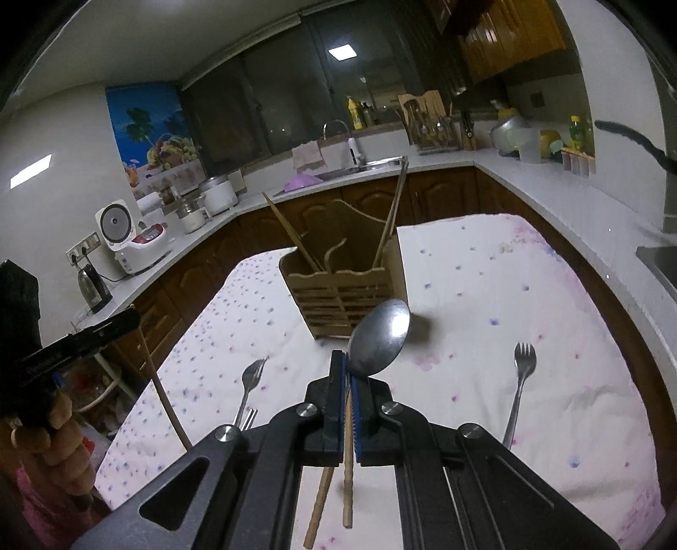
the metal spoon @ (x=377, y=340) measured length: 3.7cm
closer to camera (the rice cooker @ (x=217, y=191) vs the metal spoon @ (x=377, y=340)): the metal spoon
